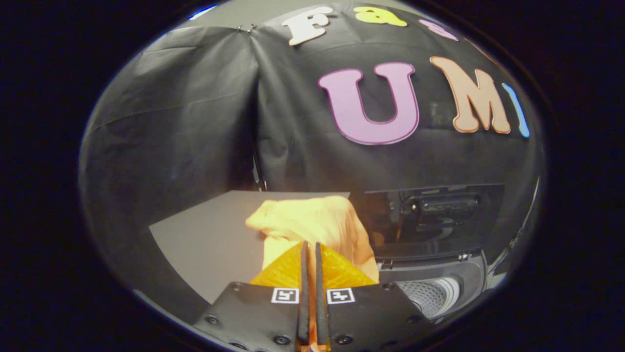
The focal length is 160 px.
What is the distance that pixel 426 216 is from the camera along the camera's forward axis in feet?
0.972

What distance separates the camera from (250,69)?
1.435 feet

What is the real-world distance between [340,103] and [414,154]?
0.292m

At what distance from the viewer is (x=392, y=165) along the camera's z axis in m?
0.457

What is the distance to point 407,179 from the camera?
1.467 ft

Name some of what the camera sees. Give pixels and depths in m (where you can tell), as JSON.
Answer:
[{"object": "washer", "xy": [439, 274]}, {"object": "flat dark lid", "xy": [434, 220], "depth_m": 0.286}]

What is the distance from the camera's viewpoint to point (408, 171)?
436mm

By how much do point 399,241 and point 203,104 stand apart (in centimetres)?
76.0

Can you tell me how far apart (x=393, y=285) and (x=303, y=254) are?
0.254 feet

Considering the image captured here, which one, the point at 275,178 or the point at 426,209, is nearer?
the point at 426,209

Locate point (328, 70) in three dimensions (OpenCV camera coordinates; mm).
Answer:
(40, -421, 402)

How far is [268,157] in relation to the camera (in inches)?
23.69

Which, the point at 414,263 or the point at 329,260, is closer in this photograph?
the point at 329,260

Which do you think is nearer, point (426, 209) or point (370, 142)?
point (426, 209)

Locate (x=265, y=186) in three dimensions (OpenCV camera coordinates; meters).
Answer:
(-0.216, 0.017, 0.649)

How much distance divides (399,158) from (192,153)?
0.646 m

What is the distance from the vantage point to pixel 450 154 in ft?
1.131

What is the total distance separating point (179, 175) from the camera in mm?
362
